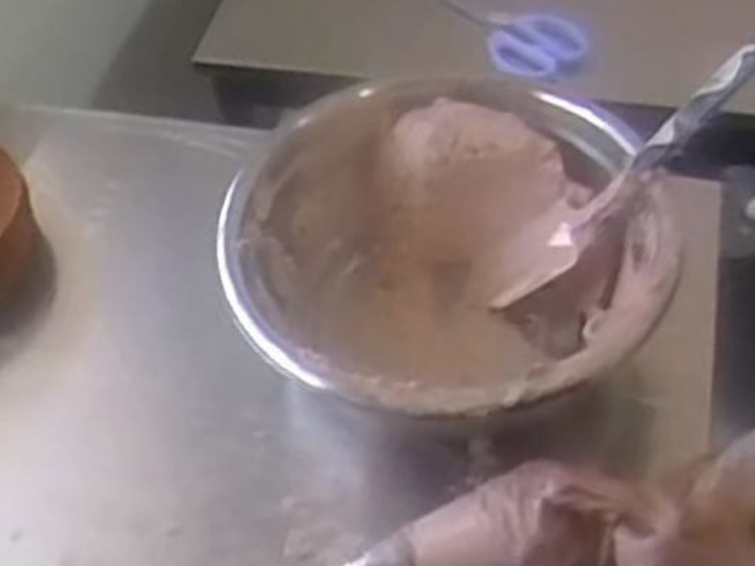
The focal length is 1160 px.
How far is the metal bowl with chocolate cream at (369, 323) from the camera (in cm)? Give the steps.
Opposite edges: (216, 247), (681, 247)
Actual span ≈ 29.4 cm
Span in pixels = 681 - 216 = 465 px
Distance from the camera = focal length * actual span / span in pixels = 1160 * 29.4 / 465 = 73.3 cm
